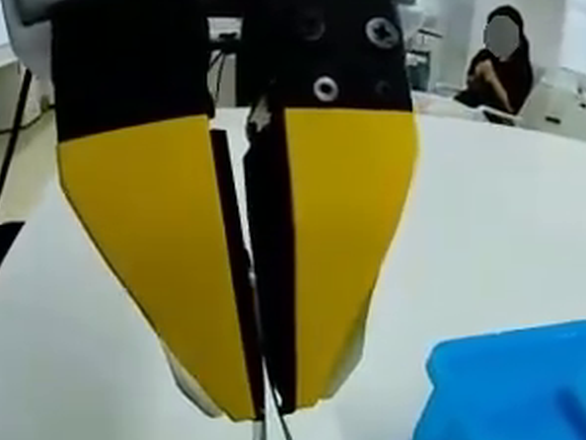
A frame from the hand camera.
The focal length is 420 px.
Give me the depth of the spot at pixel column 150, row 427. In cm, please. Number only.
Answer:
15.6
Give the range difference of the spot at pixel column 470, row 40 relative to the spot at pixel column 525, row 350. In cm, please. Number only.
Answer:
367.4
does the camera sit more than 50 cm from the spot at pixel column 77, row 291
(yes/no)
Answer:
no
So how far away from us is the spot at pixel column 133, row 320 in this picture (cm)? Number only.
Answer:
21.6
Along the viewing direction, how far away is the spot at pixel column 427, row 178 (cm)? Number only.
Answer:
43.3
